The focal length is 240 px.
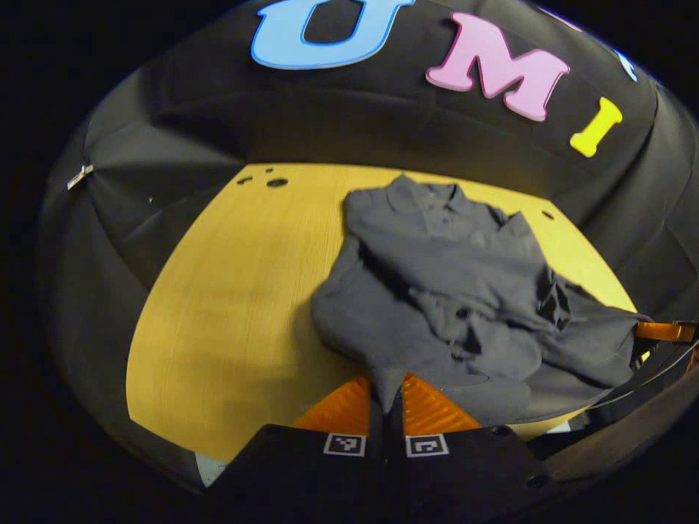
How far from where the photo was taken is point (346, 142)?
20.59 inches

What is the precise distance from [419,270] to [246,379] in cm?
26.2

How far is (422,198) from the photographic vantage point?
484 millimetres

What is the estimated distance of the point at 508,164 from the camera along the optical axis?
516mm

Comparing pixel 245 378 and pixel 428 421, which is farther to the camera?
pixel 245 378

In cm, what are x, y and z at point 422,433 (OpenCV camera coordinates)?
(2.5, 7.8, 6.8)

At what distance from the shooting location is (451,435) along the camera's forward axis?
0.191ft

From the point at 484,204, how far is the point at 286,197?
18.45 inches

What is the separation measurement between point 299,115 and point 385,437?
1.994 feet

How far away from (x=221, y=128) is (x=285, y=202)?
307 mm

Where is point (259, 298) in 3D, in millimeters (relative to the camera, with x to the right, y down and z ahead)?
(-123, 54, 303)

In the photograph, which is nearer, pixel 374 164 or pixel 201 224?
pixel 201 224

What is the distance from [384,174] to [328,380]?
0.562 m

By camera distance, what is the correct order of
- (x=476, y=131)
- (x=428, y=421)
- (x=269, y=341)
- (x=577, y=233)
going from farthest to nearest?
1. (x=577, y=233)
2. (x=476, y=131)
3. (x=269, y=341)
4. (x=428, y=421)

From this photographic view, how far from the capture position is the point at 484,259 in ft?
1.099

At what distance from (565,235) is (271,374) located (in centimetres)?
81.9

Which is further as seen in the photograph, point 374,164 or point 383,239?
point 374,164

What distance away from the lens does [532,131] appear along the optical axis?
391 millimetres

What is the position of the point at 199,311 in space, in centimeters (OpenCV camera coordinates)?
(-21.1, 7.4, 27.6)

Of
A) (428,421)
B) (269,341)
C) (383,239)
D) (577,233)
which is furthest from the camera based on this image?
(577,233)

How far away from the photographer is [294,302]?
0.302m

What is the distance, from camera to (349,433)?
71 mm

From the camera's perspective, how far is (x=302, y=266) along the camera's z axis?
34.9cm
